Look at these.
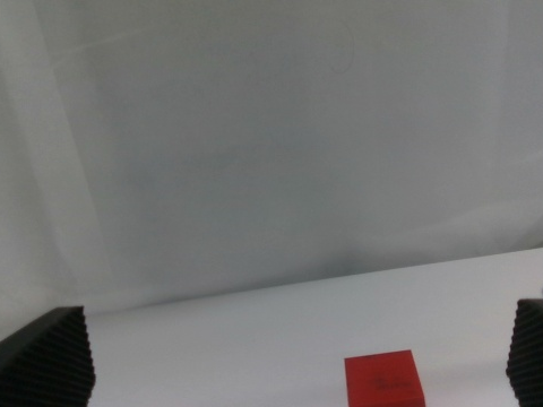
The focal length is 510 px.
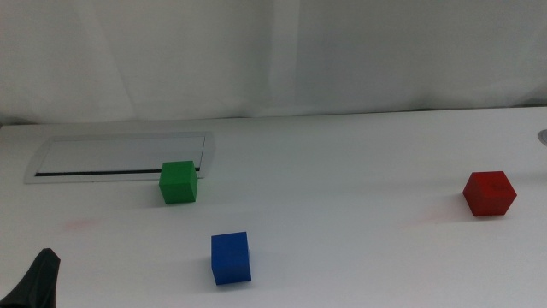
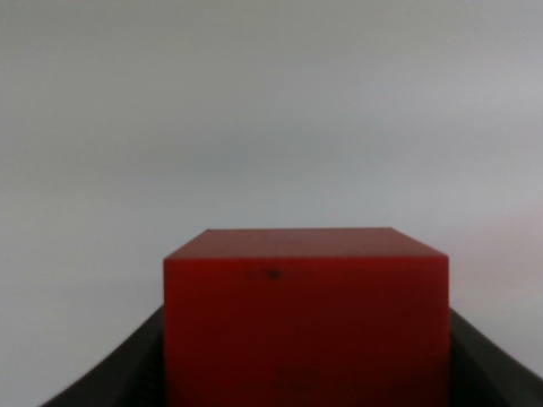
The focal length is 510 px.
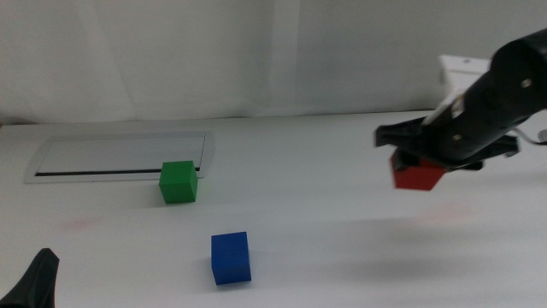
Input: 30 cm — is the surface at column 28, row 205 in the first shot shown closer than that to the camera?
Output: no
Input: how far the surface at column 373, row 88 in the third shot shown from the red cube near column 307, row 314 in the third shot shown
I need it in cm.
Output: 18.5 cm
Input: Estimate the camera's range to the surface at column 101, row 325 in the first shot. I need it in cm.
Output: 63.2 cm
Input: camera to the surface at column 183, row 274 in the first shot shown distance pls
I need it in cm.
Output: 64.3 cm
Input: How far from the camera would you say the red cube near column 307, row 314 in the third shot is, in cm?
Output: 9.3 cm
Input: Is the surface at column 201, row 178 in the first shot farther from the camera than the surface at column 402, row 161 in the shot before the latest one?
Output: yes
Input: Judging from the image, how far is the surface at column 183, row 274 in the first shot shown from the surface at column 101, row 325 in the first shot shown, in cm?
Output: 11.5 cm
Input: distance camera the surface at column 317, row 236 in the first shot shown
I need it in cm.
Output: 62.7 cm
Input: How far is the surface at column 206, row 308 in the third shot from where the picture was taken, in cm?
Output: 9.4 cm
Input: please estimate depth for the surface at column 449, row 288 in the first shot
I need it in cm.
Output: 55.2 cm
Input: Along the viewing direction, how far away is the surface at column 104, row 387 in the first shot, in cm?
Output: 51.5 cm
